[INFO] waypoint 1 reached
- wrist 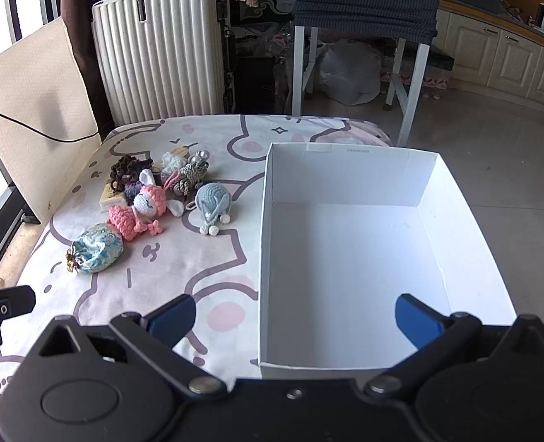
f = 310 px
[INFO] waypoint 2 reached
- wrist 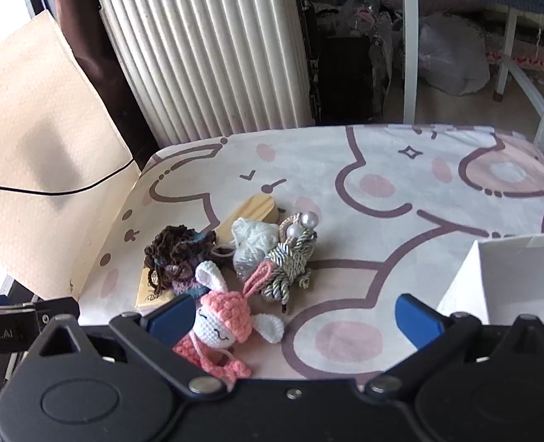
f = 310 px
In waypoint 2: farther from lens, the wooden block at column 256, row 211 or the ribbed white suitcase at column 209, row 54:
the ribbed white suitcase
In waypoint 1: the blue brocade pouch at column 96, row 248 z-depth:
42.7 centimetres
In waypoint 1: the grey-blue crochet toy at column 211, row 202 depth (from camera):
47.2 centimetres
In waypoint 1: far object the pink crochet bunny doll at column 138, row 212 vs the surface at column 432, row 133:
the surface at column 432, row 133
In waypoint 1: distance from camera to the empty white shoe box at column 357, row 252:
44.7 centimetres
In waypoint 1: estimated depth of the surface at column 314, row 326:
36.9 centimetres
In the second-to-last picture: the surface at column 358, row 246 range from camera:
45.5 centimetres
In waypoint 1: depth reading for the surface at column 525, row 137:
108.5 centimetres
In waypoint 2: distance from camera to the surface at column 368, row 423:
4.5 centimetres
